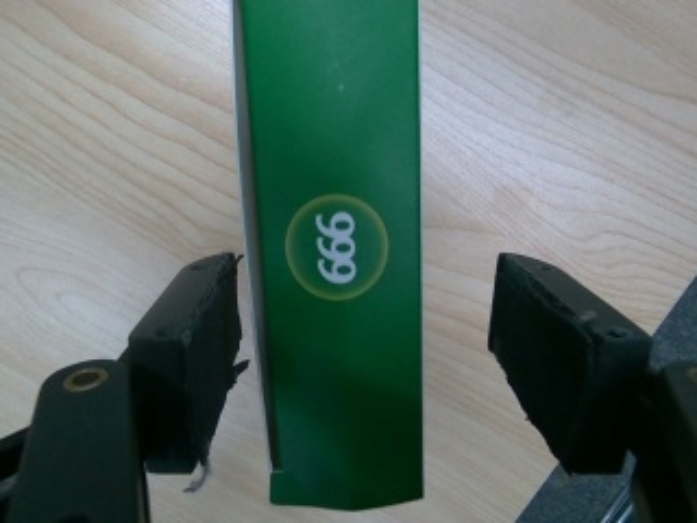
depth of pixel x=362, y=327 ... 3.1 inches
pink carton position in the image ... Not in this picture
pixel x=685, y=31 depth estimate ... 8.1 inches
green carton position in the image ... x=336, y=251
